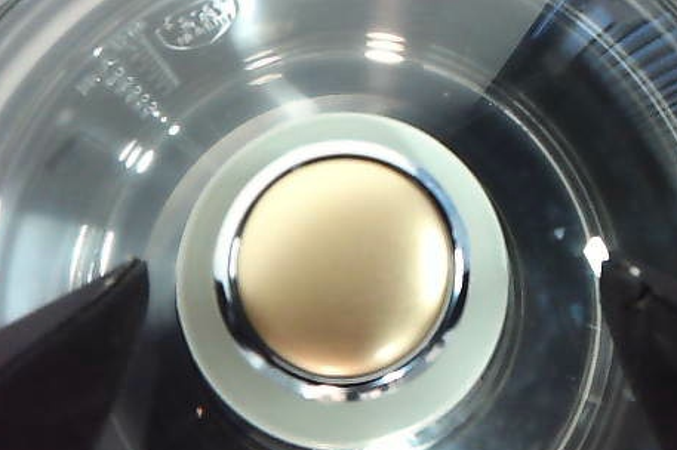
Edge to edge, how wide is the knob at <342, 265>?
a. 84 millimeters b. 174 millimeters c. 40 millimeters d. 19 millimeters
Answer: c
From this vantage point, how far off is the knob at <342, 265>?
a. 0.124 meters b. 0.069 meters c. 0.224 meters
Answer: a
